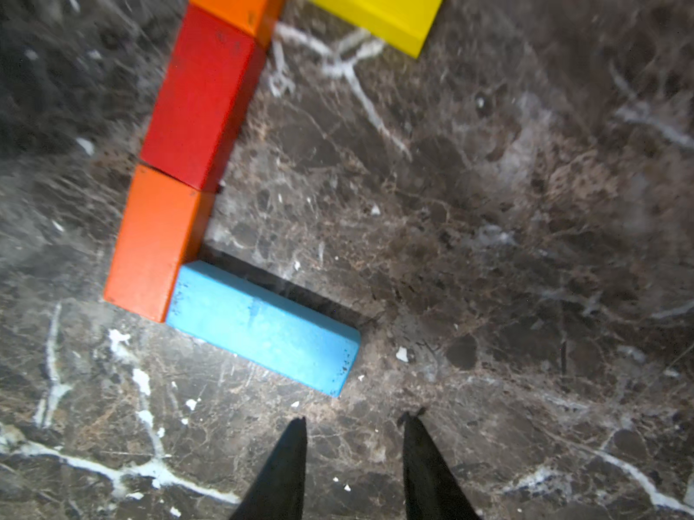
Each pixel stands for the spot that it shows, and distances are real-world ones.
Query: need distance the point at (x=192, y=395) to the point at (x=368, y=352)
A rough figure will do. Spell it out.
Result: Ten centimetres.
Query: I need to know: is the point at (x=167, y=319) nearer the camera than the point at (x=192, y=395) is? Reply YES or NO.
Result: YES.
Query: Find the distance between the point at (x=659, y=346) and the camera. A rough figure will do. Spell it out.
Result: Fourteen centimetres.
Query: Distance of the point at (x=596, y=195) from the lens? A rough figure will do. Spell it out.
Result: Thirteen centimetres.
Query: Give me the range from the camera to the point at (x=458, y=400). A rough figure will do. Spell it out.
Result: Fifteen centimetres.
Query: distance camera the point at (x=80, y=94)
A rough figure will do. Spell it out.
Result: Fourteen centimetres.
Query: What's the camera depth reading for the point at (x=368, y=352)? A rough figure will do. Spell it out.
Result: Fifteen centimetres.
